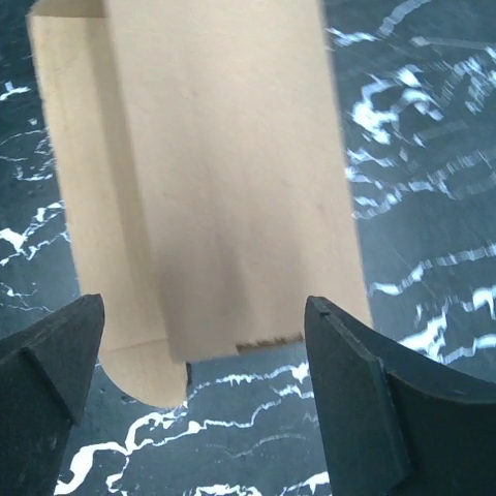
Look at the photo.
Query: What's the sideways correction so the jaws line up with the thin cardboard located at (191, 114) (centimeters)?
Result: Left: 0.5 centimetres
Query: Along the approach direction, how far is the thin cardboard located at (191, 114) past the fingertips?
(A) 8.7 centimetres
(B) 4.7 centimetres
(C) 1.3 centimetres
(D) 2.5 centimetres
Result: A
